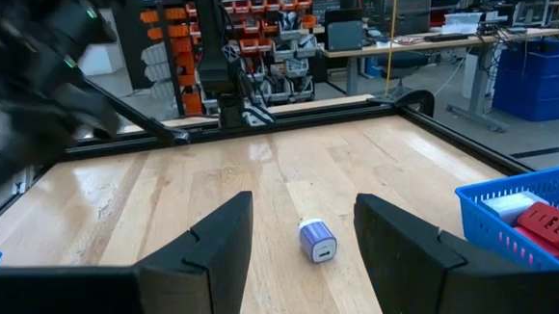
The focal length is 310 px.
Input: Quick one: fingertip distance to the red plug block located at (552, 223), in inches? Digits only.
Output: 11
